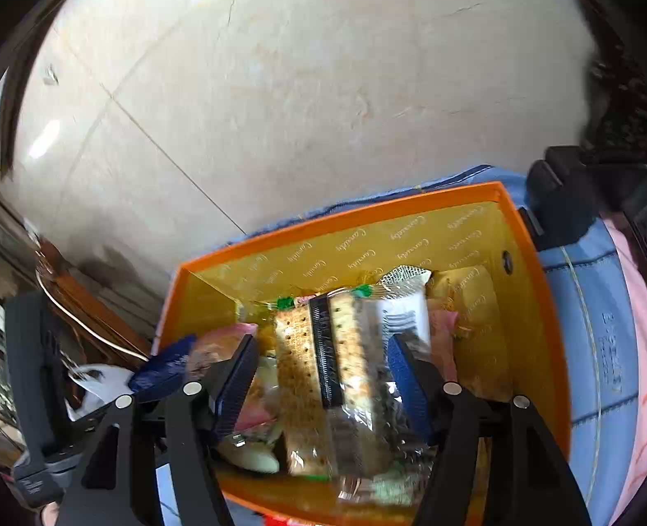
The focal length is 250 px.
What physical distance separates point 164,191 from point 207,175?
0.083m

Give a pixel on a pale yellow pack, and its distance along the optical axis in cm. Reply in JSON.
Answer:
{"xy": [479, 314], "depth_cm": 21.1}

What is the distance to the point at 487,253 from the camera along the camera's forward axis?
22.0 cm

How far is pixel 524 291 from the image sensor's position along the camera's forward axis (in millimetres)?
137

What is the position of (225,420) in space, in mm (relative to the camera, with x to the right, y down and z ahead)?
(-34, 54, 70)

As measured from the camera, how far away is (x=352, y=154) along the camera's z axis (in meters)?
0.259

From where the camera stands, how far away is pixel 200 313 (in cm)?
27.8

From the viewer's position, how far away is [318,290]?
30.5 cm

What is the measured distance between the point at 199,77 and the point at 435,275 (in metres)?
0.319

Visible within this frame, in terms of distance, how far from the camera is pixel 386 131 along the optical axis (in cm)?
23.1

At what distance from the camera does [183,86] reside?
0.181 m

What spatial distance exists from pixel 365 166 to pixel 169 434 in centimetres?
28.7

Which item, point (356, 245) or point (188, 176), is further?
point (188, 176)

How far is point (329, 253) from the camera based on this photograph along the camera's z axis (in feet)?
0.793

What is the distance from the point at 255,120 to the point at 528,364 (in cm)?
32.6

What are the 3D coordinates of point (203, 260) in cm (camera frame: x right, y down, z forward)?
(-13.2, -0.4, 25.7)

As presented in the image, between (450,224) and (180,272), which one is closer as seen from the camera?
(450,224)

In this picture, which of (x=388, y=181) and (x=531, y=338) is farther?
(x=388, y=181)
